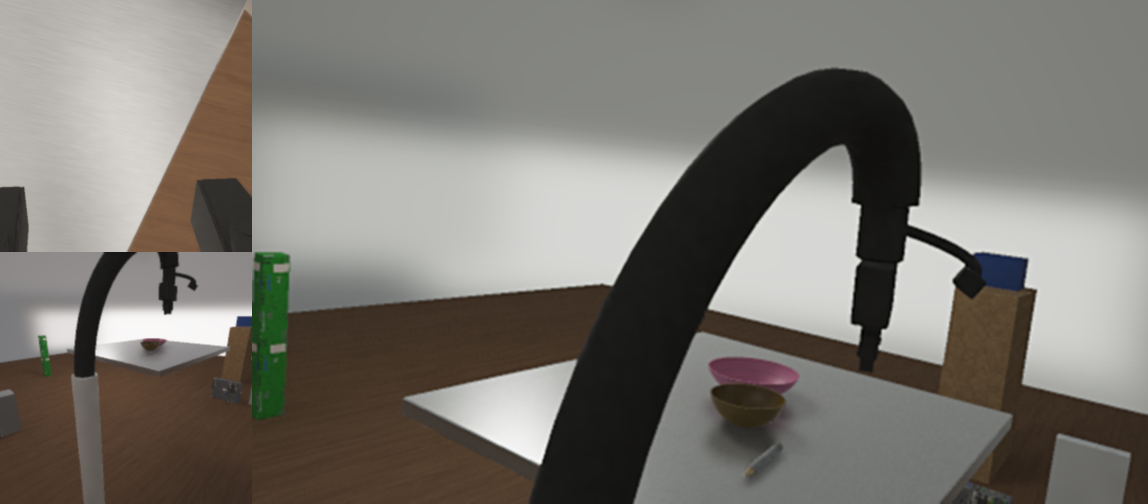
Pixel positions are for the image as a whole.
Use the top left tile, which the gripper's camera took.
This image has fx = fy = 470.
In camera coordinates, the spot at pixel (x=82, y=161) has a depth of 38 centimeters.
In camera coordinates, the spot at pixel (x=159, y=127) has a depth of 37 centimeters.
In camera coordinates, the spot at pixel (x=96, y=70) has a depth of 34 centimeters.
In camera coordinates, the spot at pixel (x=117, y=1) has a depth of 31 centimeters.
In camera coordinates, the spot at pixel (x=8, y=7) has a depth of 31 centimeters.
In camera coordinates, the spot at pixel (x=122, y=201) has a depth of 41 centimeters.
